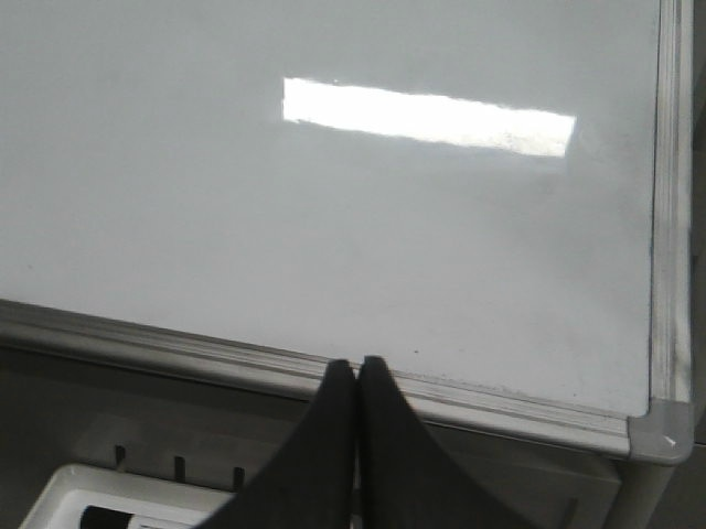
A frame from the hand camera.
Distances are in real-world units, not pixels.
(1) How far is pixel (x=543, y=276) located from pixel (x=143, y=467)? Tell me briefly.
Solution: Estimated: 292 millimetres.
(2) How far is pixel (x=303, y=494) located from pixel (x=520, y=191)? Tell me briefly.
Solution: Estimated: 257 millimetres.
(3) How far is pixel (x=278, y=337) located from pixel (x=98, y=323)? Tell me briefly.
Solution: Estimated: 92 millimetres.
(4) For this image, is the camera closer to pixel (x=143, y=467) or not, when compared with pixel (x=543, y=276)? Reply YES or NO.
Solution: NO
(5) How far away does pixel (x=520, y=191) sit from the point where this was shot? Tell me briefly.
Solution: Depth: 298 millimetres.
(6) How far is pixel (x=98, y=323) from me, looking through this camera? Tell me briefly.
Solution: Somewhere near 277 millimetres.
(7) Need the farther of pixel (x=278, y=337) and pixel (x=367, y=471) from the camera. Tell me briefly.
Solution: Pixel (x=278, y=337) lies farther out.
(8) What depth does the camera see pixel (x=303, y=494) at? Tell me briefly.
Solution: Close to 68 millimetres.
